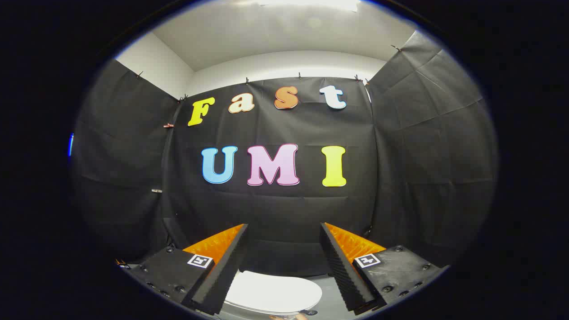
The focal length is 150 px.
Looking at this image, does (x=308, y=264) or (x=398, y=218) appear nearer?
(x=398, y=218)

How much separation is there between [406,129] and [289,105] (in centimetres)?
88.6

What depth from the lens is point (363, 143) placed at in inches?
36.11

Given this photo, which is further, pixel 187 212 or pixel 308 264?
pixel 187 212

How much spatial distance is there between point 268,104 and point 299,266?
154.4cm

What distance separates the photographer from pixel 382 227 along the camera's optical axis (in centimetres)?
68.9

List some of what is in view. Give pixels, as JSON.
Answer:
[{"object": "white ceiling", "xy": [283, 38]}, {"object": "white toilet lid", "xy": [272, 293]}]

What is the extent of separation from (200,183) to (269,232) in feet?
2.341

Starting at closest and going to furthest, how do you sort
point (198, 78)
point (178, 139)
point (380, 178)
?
point (380, 178)
point (178, 139)
point (198, 78)

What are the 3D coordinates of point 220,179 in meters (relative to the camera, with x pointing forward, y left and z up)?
(1.039, 0.494, -0.174)

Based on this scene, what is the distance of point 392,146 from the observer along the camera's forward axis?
74.1cm

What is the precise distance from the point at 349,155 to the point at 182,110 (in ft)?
5.669

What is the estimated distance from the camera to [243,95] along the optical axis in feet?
3.845

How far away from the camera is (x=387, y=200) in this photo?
715mm

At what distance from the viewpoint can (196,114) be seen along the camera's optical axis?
1196mm

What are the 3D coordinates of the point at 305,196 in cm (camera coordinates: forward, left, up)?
(92.0, -14.0, -27.8)

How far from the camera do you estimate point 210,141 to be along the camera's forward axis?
111.1 centimetres

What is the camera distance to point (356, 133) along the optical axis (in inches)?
37.09
